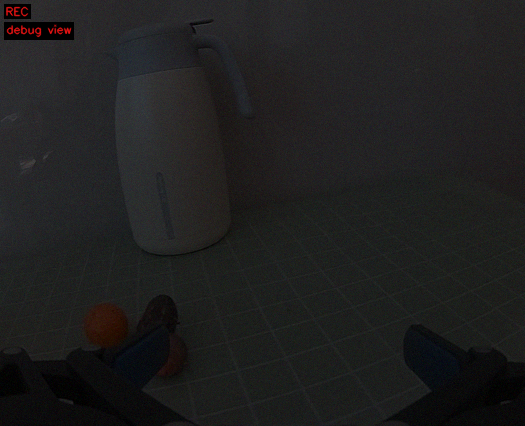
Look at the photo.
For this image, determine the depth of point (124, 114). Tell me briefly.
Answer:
It's about 378 millimetres away.
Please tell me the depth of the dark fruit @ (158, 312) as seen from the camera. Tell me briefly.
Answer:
Roughly 264 millimetres from the viewpoint.
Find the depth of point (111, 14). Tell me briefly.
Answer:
Approximately 422 millimetres.
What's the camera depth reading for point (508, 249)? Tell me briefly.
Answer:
That's 348 millimetres.
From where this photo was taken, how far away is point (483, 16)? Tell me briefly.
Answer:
Point (483, 16) sits about 551 millimetres away.
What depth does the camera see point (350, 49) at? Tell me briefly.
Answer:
About 521 millimetres from the camera.
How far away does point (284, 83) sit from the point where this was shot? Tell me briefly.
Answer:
The depth is 514 millimetres.
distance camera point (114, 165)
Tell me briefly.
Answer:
Roughly 491 millimetres.
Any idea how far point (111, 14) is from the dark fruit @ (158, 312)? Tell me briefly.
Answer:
It comes to 412 millimetres.
